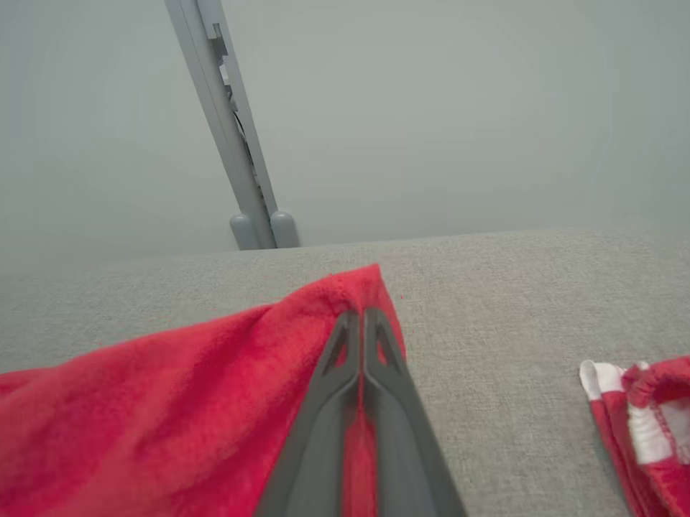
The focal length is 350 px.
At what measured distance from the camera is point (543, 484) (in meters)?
0.12

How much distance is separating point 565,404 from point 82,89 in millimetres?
681

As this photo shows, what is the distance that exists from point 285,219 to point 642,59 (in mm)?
554

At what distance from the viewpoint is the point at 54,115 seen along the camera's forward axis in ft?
1.79

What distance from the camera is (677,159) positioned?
52.0 cm

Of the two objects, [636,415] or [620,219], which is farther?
[620,219]

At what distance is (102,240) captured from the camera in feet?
2.24

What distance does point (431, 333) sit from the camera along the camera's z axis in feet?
0.64

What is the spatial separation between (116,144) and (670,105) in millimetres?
818

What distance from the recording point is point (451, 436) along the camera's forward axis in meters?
0.14

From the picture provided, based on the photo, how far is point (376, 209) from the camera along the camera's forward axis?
1.994 ft

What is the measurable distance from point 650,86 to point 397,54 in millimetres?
344

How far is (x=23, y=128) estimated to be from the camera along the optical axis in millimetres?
561

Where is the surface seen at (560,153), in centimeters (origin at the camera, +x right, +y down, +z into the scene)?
(32.2, -15.8, 53.1)

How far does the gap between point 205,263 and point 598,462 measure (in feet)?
0.93

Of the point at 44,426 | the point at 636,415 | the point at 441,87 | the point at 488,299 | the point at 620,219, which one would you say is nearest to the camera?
the point at 636,415

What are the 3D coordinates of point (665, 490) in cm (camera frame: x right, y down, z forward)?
(10.4, 7.5, 10.2)

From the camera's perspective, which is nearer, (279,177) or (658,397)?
(658,397)

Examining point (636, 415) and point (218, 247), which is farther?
point (218, 247)

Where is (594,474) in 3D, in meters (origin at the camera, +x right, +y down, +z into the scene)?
(0.097, 0.084, 0.125)

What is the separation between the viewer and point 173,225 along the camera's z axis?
0.66 meters

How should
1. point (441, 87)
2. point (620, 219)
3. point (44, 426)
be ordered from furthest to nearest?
point (620, 219) > point (441, 87) > point (44, 426)

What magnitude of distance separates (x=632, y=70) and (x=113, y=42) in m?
0.69
